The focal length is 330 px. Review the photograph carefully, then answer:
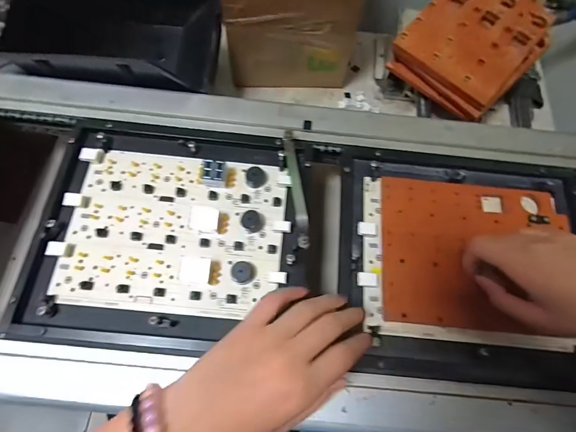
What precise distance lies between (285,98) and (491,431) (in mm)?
497

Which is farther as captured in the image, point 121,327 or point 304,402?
point 121,327

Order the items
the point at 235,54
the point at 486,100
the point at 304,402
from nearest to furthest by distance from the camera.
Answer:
1. the point at 304,402
2. the point at 486,100
3. the point at 235,54

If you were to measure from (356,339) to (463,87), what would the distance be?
382mm

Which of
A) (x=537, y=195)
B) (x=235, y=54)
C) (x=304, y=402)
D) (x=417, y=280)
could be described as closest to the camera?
(x=304, y=402)

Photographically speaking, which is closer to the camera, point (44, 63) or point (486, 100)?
point (44, 63)

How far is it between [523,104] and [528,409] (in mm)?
458

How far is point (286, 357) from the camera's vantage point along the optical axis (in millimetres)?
220

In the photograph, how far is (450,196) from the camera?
36.3cm

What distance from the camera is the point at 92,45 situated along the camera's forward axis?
1.431 ft

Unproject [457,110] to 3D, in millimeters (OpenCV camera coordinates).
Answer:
(239, -149, 470)

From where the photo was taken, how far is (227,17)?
43.0 cm

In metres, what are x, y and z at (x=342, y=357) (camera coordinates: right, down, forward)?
(0.038, 0.100, 0.236)

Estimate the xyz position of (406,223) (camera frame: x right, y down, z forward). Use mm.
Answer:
(124, 8, 351)

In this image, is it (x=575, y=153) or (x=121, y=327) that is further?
(x=575, y=153)

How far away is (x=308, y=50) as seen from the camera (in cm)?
49.5

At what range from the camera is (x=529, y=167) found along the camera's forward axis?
382mm

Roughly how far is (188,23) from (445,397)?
21.81 inches

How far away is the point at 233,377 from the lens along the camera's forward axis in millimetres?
210

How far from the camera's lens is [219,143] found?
385mm

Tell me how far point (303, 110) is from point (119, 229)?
241mm

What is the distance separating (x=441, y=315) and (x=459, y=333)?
2.8 centimetres

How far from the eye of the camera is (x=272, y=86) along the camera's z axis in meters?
0.542
